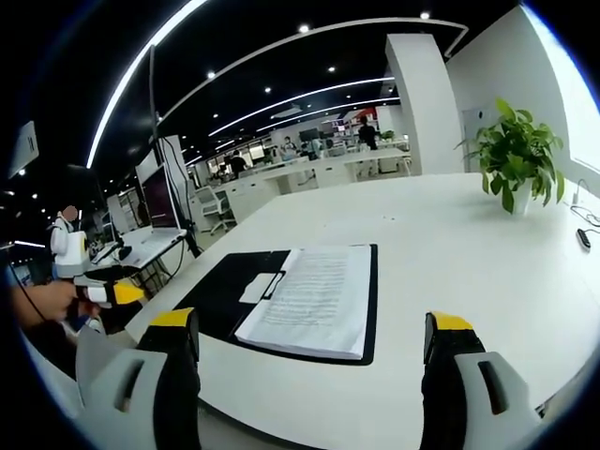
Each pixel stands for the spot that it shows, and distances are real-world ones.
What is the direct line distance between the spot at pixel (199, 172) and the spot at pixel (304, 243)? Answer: I get 5.8m.
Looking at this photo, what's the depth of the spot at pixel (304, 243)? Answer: Depth: 0.6m.
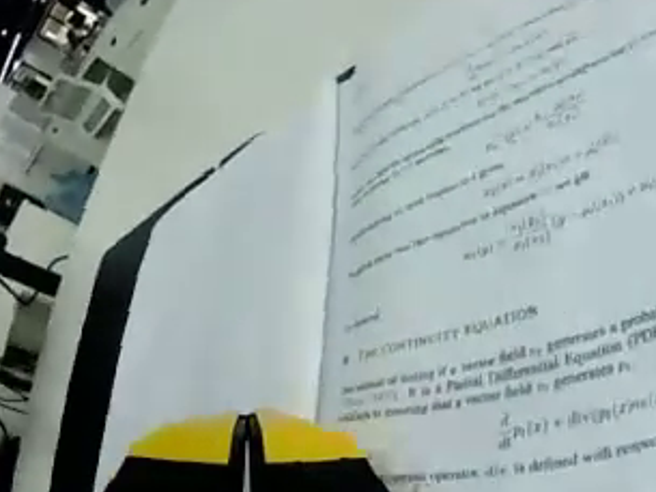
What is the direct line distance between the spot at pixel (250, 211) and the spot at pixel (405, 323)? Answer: I get 0.1m.
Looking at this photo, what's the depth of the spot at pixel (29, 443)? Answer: Depth: 0.4m.
